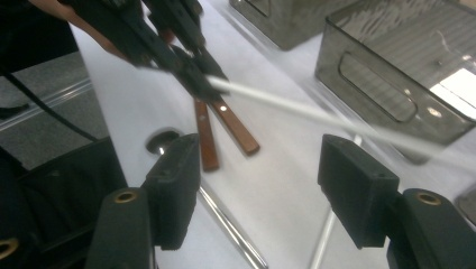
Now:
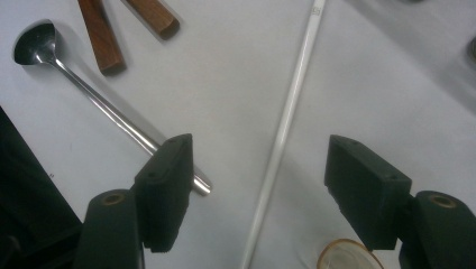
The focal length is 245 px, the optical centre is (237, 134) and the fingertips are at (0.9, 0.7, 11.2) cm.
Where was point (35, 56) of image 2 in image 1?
[160, 150]
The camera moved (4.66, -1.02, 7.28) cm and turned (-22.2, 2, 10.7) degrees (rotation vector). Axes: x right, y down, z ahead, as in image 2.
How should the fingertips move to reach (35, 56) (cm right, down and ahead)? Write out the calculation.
Same point in image 1: (160, 150)
Lens distortion: small
With the camera's turn undone = (160, 150) rotated by (22.2, -2, -10.7) degrees = (142, 69)
Disparity in x = 142 - 35 = 107 px
Pixels from centre = 142 - 237 = -95 px
Depth = (focal length * move right - pixels from centre * move ahead) / disparity = (245 * 4.66 - (-95) * 7.28) / 107 = (1141.7 - (-691.6)) / 107 = 1833.3 / 107 = 17.1 cm
Right of the camera ≈ -14.3 cm
Down from the camera ≈ -5.5 cm
From the fingertips = (right, down, depth) - fingertips = (-14.3, -5.5, 17.1) - (0.9, 0.7, 11.2) = (-15.2, -6.2, 5.9) cm
Is that point where the fingertips would close? no
